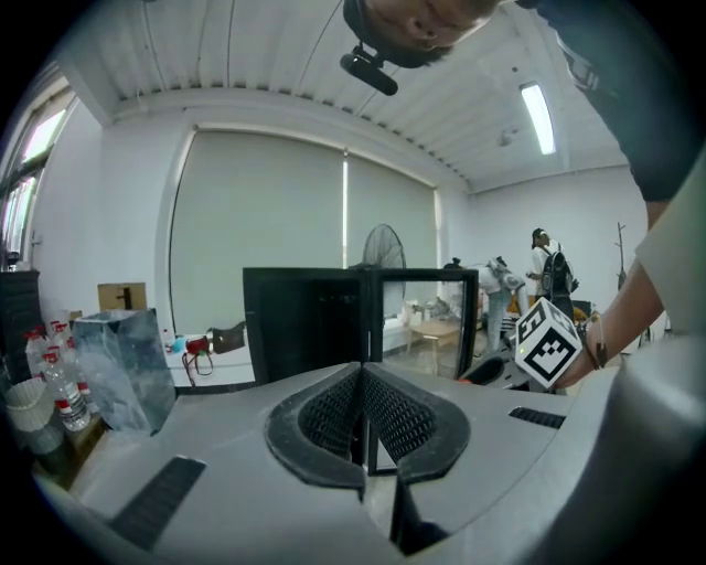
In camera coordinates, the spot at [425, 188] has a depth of 2509 mm.
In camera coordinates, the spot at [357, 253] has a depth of 1956 mm.
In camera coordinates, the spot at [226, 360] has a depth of 1145 mm.
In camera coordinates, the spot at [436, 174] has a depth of 2347 mm.
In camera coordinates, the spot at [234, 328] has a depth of 1263 mm.
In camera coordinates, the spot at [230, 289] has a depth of 1285 mm.
